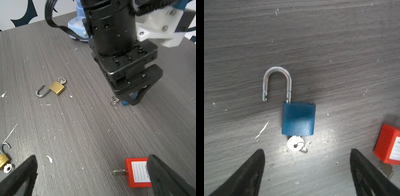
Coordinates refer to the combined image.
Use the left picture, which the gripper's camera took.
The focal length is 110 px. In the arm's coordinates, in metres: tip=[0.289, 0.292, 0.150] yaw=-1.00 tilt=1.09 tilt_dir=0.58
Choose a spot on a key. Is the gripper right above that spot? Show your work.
Key: at (118, 172)
Going straight down, the gripper lands at: (94, 172)
Error right in the image ≈ 0.043 m
Error up in the image ≈ 0.000 m
Image right, in the arm's axes = (cos(yaw), sin(yaw)) = (cos(-1.00), sin(-1.00)) = (0.540, -0.841)
Image up, in the arm's axes = (-sin(yaw), cos(yaw)) = (0.841, 0.540)
Move = error right × image right + error up × image up = 0.043 × (0.540, -0.841) + 0.000 × (0.841, 0.540) = (0.023, -0.036) m
Goal = tip + move = (0.289, 0.292) + (0.023, -0.036) = (0.312, 0.256) m
Length of the move = √(0.023² + (-0.036)²) = 0.043 m
Lined up (within 0.02 m)? 0.043 ≥ 0.02, so no
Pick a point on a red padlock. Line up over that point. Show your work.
Red padlock: at (136, 172)
Going straight down, the gripper lands at: (94, 172)
Error right in the image ≈ 0.070 m
Error up in the image ≈ -0.001 m
Image right, in the arm's axes = (cos(yaw), sin(yaw)) = (cos(-1.00), sin(-1.00)) = (0.540, -0.841)
Image up, in the arm's axes = (-sin(yaw), cos(yaw)) = (0.841, 0.540)
Move = error right × image right + error up × image up = 0.070 × (0.540, -0.841) + (-0.001) × (0.841, 0.540) = (0.037, -0.059) m
Goal = tip + move = (0.289, 0.292) + (0.037, -0.059) = (0.326, 0.233) m
Length of the move = √(0.037² + (-0.059)²) = 0.070 m
Lined up before moving (within 0.02 m)? 0.070 ≥ 0.02, so no
